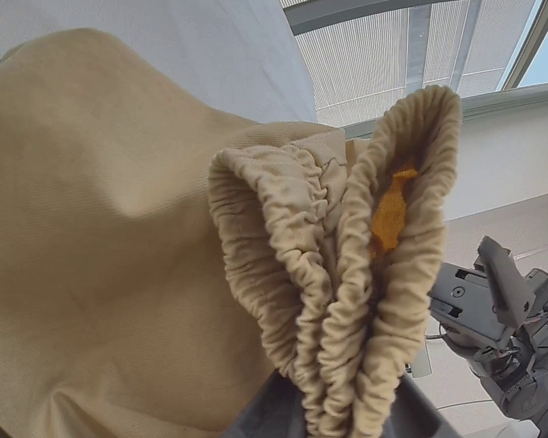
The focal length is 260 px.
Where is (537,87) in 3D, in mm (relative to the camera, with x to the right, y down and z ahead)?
(2055, -1070, 1288)

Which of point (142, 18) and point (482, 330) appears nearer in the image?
point (482, 330)

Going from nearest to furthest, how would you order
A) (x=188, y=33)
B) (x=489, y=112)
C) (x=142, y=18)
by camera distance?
(x=142, y=18) → (x=188, y=33) → (x=489, y=112)

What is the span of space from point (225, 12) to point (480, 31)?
174.7 centimetres

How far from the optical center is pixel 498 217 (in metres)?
1.82

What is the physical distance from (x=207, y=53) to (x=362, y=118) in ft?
6.16

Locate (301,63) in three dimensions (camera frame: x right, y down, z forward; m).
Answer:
(0.107, -0.750, 1.153)

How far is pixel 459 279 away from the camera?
19.0 centimetres

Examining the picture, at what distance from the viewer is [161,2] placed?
225 mm

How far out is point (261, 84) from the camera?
1.650 ft

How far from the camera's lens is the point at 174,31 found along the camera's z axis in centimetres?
24.7

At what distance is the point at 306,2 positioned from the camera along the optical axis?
42.44 inches

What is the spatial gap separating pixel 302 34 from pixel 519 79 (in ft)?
6.17

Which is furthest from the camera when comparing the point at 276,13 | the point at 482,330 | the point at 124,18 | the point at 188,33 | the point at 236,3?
the point at 276,13

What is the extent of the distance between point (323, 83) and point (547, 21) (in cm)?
164.6

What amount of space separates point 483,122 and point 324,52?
1.40m

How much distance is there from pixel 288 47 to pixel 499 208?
6.139 feet

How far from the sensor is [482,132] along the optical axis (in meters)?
1.58

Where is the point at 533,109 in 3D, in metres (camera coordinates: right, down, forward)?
(2.116, -0.922, 1.408)

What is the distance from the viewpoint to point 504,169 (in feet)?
4.92

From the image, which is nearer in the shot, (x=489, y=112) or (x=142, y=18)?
(x=142, y=18)

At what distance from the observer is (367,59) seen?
138.7 cm
